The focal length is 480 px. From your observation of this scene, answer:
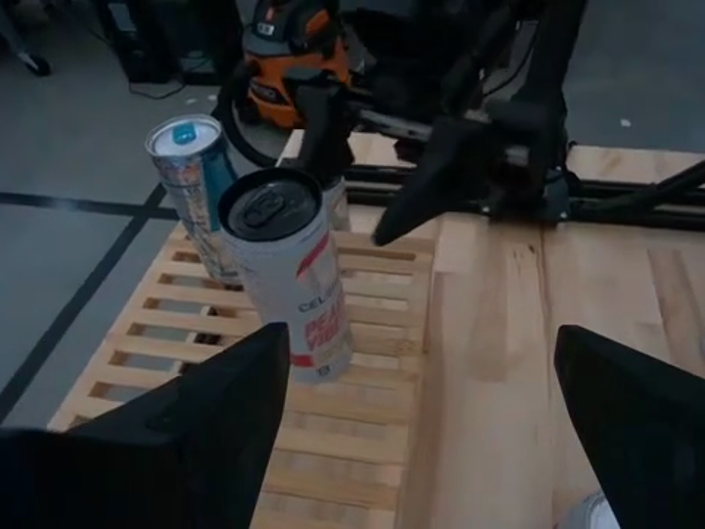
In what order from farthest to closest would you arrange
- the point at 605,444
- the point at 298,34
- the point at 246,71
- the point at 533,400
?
the point at 246,71
the point at 298,34
the point at 533,400
the point at 605,444

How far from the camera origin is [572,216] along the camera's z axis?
25.99 inches

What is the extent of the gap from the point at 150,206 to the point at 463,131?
7.215 ft

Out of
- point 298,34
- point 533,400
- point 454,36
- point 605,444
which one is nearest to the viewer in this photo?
point 605,444

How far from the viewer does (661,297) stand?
22.19 inches

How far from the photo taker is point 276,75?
2.239 metres

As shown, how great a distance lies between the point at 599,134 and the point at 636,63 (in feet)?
2.738

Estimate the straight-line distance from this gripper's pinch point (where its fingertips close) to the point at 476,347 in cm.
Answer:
46.4

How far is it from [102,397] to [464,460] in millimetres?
327

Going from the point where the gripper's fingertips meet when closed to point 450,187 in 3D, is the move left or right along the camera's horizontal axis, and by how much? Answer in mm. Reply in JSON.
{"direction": "right", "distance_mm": 36}

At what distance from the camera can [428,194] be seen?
0.255 m

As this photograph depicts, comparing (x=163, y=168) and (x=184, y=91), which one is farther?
(x=184, y=91)

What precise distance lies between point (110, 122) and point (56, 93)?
0.611m

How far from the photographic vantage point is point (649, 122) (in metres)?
2.285

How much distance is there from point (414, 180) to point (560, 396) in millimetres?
361

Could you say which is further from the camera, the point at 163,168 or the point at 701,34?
the point at 701,34

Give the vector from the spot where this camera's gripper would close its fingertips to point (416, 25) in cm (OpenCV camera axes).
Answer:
(1.6, -14.9, 14.7)

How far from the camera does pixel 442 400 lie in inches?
20.02

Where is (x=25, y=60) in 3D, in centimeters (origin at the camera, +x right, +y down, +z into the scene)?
(-208.5, -130.4, 321.4)

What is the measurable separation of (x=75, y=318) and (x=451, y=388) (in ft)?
5.607

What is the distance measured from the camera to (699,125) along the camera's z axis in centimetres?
223.5

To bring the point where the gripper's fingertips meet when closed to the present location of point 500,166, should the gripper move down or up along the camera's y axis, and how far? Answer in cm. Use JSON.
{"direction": "up", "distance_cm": 7.6}

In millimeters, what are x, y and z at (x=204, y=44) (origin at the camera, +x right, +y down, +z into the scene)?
(-853, -1280, 2848)

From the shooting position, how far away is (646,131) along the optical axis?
7.351ft

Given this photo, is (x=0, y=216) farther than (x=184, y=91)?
No

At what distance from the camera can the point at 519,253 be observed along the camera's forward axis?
2.090 feet

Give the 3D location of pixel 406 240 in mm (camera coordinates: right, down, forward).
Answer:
(50, -22, 438)
